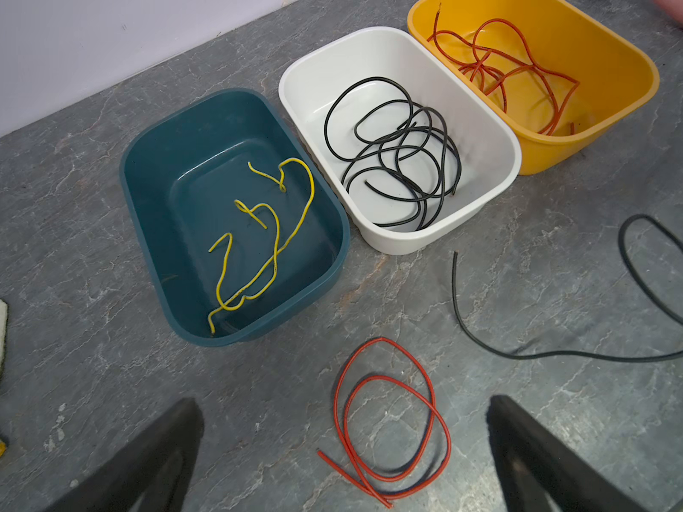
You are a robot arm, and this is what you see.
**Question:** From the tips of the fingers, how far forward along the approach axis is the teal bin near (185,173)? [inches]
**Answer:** 11.6 in

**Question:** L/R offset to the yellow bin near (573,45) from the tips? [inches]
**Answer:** right: 10.8 in

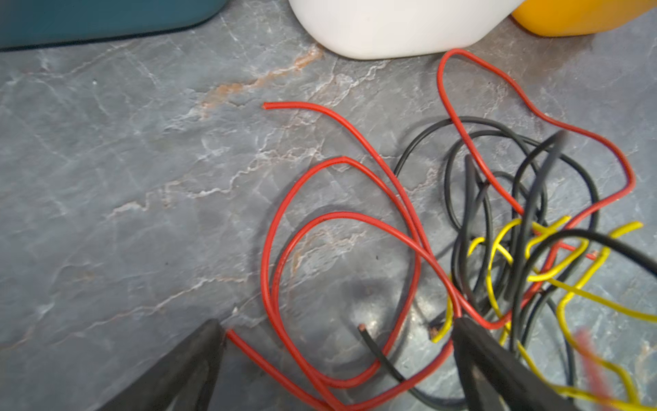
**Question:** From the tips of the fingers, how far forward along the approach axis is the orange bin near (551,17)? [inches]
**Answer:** 5.5 in

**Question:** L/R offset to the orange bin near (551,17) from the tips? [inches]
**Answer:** right: 6.2 in

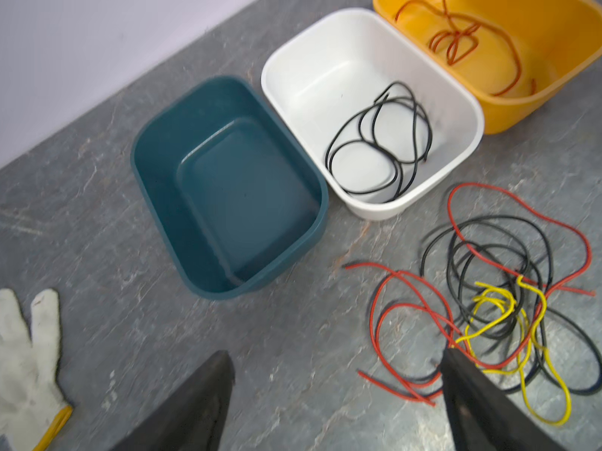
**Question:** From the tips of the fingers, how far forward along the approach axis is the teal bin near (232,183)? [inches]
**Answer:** 10.4 in

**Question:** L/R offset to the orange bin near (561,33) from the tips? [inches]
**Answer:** right: 10.7 in

